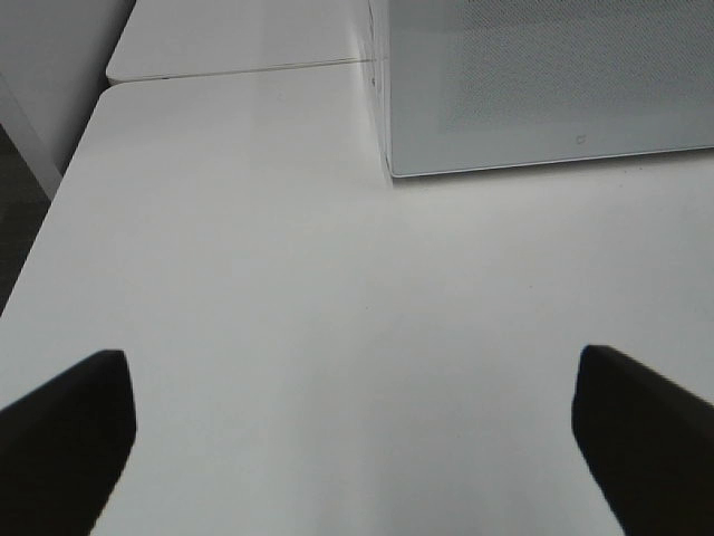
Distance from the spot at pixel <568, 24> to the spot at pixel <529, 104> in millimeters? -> approx 69 millimetres
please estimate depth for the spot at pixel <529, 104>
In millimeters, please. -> It's about 458 millimetres away.
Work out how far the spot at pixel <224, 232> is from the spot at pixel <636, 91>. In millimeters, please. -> About 373 millimetres.
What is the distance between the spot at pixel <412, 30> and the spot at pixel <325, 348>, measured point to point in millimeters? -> approx 242 millimetres
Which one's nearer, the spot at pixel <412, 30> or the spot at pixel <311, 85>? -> The spot at pixel <412, 30>.
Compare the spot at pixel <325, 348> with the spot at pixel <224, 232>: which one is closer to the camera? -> The spot at pixel <325, 348> is nearer the lens.
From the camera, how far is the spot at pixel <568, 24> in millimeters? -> It's about 408 millimetres away.
